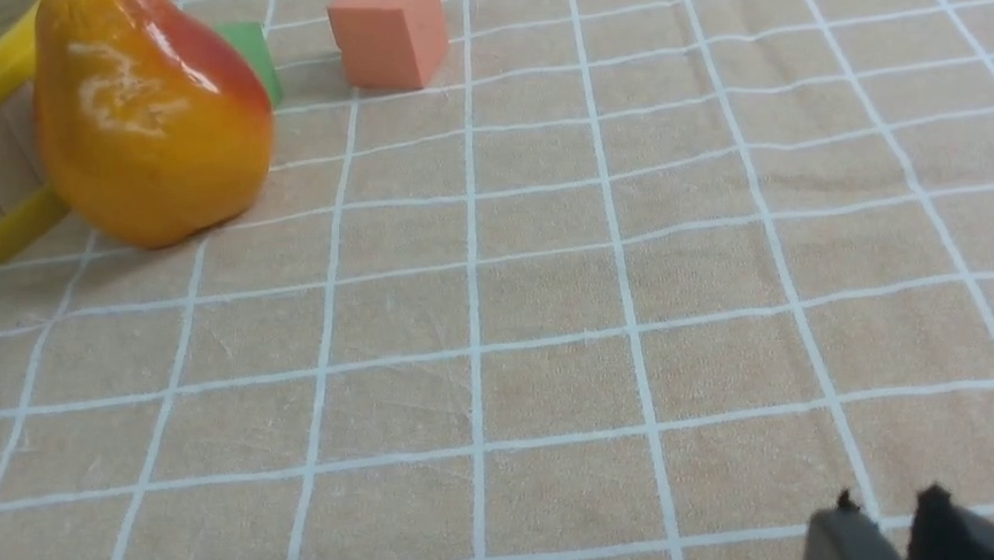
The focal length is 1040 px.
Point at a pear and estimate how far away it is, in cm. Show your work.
Position in the image: (147, 121)
Edge pixels: (59, 194), (200, 22)
Span in pixels = sqrt((200 - 59)^2 + (194 - 22)^2) = 222 px
Actual span ≈ 7.8 cm
Distance from the camera = focal length * actual span / span in pixels = 1040 * 7.8 / 222 = 36.5 cm
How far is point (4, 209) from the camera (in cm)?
39.3
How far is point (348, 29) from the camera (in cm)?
43.7
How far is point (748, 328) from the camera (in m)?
0.31
